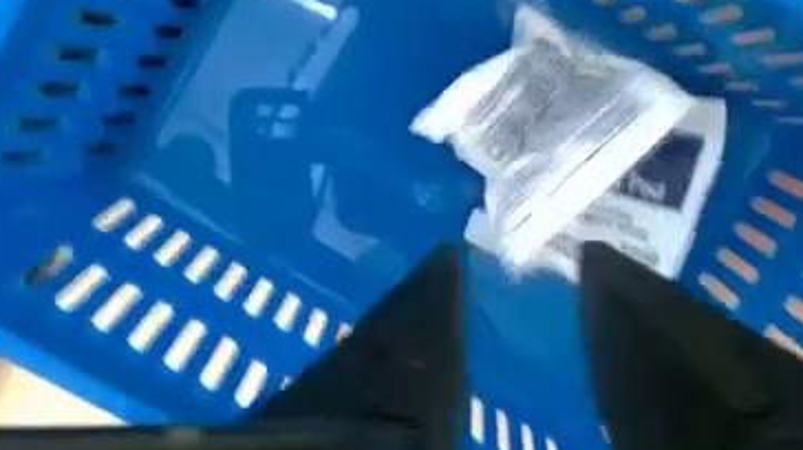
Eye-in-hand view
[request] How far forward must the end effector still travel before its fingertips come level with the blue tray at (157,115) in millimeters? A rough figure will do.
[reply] Close to 50 mm.
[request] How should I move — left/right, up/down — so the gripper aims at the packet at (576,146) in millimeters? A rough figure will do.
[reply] Jog 16 mm right and 5 mm up.
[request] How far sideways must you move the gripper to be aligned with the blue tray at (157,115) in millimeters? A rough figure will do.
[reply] 73 mm left, roughly.
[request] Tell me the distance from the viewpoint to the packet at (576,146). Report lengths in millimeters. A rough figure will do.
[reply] Close to 145 mm.
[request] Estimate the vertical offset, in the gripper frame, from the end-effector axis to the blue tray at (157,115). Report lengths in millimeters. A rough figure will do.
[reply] Estimate: 8 mm up.
